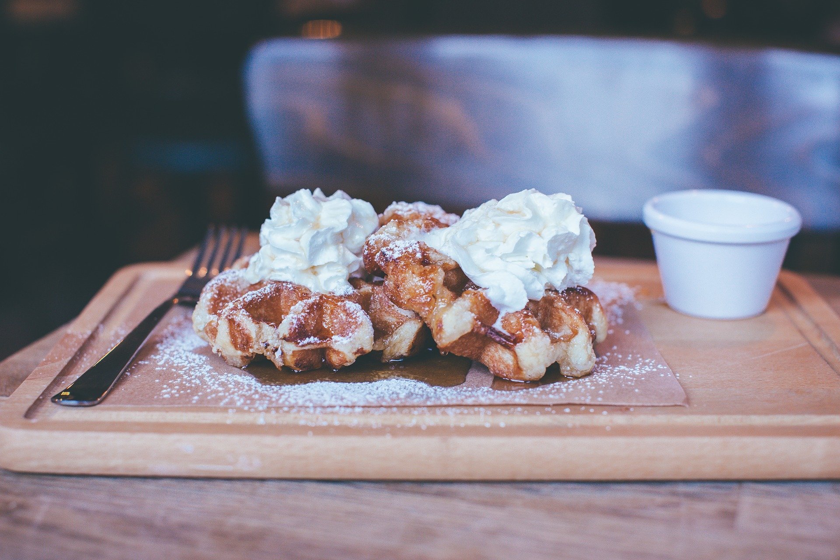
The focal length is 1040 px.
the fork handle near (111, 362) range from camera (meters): 0.43
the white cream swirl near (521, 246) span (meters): 0.07
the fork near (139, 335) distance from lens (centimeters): 45
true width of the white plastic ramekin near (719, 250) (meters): 0.06
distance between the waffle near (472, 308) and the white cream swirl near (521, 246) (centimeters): 3
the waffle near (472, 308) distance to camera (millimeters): 416
